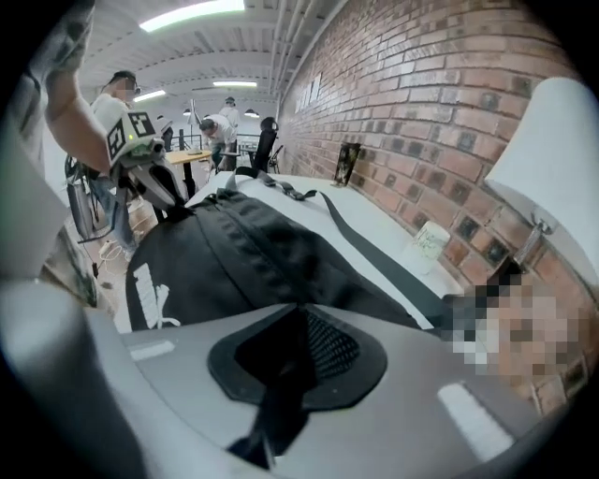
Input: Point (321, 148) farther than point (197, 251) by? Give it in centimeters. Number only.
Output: 83.4
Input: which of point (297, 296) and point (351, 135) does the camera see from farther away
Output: point (351, 135)
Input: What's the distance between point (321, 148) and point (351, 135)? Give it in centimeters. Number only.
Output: 40.6
